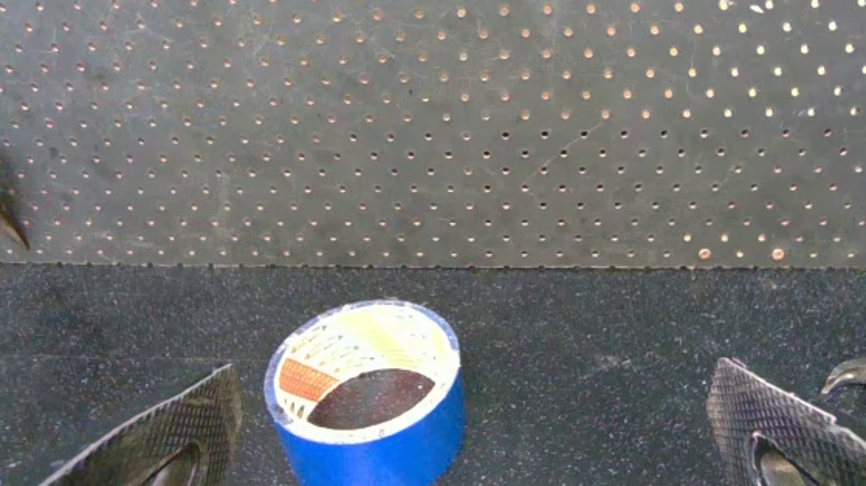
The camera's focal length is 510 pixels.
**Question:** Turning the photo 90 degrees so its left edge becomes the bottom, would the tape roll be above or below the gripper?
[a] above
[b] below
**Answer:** [b]

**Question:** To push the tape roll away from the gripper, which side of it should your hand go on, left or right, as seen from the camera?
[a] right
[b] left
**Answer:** [a]

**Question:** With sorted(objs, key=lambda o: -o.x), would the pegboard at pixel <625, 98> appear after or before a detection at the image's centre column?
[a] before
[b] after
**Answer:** [a]

